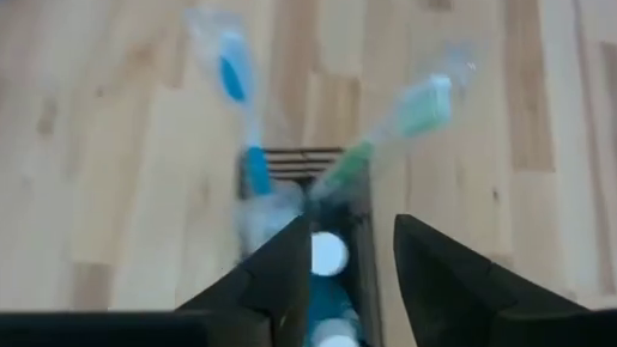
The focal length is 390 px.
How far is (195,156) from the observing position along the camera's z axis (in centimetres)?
32.0

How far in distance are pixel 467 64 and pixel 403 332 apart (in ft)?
0.797

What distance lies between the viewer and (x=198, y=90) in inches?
13.14

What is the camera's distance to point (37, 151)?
31.4 centimetres

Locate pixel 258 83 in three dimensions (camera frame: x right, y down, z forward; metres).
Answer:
(-0.044, -0.079, 0.338)

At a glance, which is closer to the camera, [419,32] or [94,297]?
[94,297]

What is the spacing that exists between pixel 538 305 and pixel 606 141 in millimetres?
373

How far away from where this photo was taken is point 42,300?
288mm

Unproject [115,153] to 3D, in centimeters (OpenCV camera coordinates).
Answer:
(-15.5, -1.6, 31.7)

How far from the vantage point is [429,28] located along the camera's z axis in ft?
1.184

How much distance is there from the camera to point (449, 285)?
0.233 feet

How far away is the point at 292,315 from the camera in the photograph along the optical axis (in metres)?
0.073

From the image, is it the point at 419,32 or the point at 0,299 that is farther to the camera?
the point at 419,32

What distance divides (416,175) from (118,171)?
243 mm

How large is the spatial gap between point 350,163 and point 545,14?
308mm

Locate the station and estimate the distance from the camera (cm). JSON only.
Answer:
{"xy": [321, 257], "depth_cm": 20.5}

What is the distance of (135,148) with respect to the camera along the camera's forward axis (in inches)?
12.54

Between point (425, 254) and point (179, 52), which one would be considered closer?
point (425, 254)
